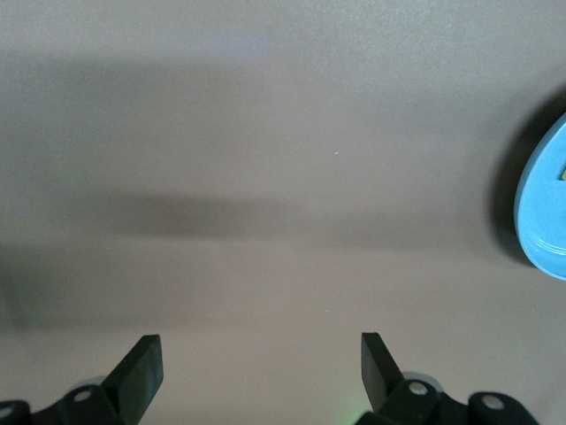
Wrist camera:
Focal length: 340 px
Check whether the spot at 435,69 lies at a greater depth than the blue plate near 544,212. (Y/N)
N
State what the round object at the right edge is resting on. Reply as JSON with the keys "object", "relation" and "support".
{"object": "blue round object", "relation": "on", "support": "plain grey surface"}
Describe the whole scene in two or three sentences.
Two black gripper fingers reach in from the bottom of the view over a plain, greyish surface with soft shadows across it. A blue, rounded object is partly visible at the right edge, with a small bit of yellow-green on it. The rest of the surface is mostly empty.
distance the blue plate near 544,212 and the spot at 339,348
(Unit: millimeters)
235
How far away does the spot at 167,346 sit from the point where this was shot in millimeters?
347
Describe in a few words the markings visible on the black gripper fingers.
Round, silvery screw heads
